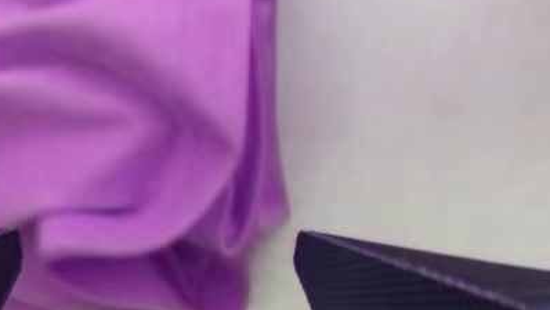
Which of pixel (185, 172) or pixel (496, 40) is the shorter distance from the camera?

Pixel (185, 172)

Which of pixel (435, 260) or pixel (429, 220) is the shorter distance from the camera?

Pixel (435, 260)

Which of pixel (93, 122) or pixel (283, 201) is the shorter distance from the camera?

Pixel (93, 122)

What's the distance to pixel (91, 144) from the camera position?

12.2 centimetres

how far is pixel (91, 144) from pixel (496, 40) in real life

15.3 centimetres

